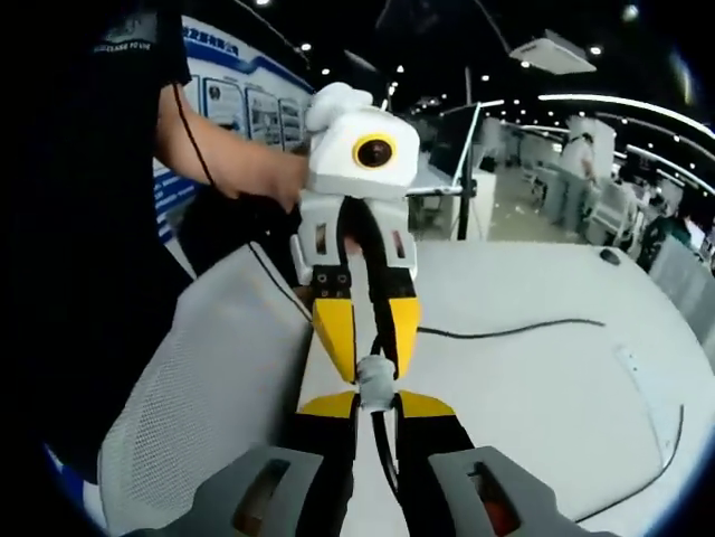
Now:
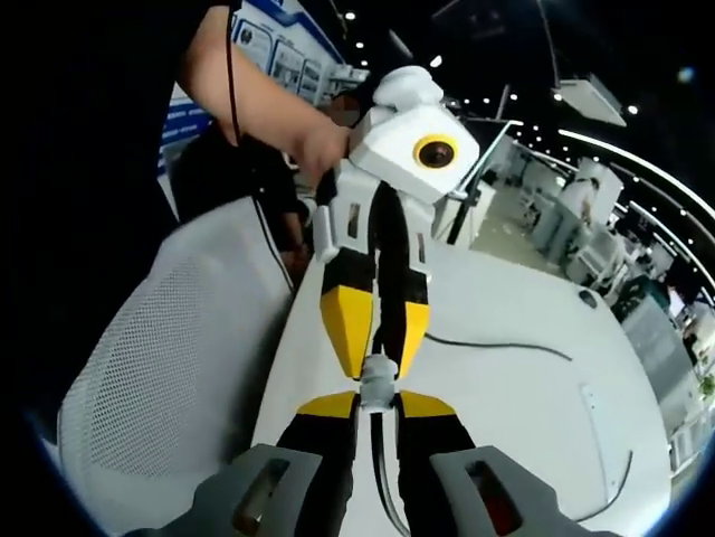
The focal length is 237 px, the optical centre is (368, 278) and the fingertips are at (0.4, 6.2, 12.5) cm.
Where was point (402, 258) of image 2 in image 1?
[380, 259]
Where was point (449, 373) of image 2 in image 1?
[475, 366]
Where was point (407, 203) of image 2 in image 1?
[375, 207]
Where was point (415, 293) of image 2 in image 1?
[398, 289]
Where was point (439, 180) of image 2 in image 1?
[390, 176]
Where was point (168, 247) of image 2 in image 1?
[184, 302]
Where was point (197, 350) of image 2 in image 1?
[227, 389]
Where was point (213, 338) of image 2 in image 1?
[242, 376]
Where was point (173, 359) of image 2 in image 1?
[205, 399]
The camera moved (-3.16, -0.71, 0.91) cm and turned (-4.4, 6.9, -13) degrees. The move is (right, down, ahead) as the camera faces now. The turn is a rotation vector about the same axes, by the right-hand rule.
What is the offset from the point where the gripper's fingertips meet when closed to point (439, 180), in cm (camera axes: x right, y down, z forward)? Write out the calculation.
Match in image 1: (390, 176)
Lens distortion: too large to triangulate
Depth ≈ 13.2 cm
Right of the camera ≈ 4.4 cm
Down from the camera ≈ -6.0 cm
Offset = (right, down, depth) - fingertips = (4.4, -6.0, 13.2) - (0.4, 6.2, 12.5) = (4.0, -12.2, 0.7) cm
Between the fingers? no
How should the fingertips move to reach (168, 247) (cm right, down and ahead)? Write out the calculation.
Match in image 1: (184, 302)
Lens distortion: too large to triangulate
Depth ≈ 18.1 cm
Right of the camera ≈ -21.0 cm
Down from the camera ≈ -3.2 cm
Offset = (right, down, depth) - fingertips = (-21.0, -3.2, 18.1) - (0.4, 6.2, 12.5) = (-21.4, -9.4, 5.6) cm
Between the fingers? no
